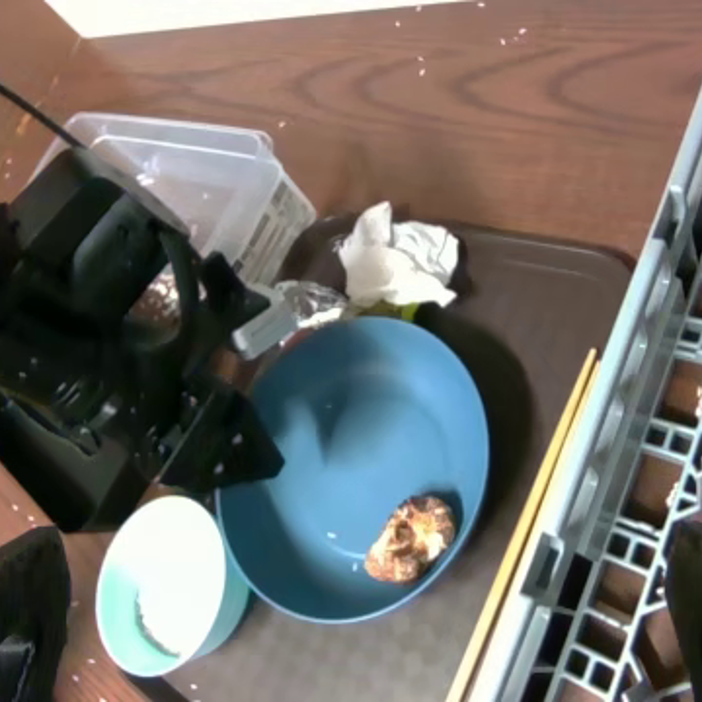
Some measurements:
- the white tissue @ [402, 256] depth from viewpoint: 48.5 centimetres
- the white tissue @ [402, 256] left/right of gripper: Right
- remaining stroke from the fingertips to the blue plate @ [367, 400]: 34.3 centimetres
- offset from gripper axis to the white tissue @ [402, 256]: 2.0 centimetres right, 6.6 centimetres down
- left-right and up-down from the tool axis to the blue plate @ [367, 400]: 0.6 centimetres left, 16.2 centimetres down
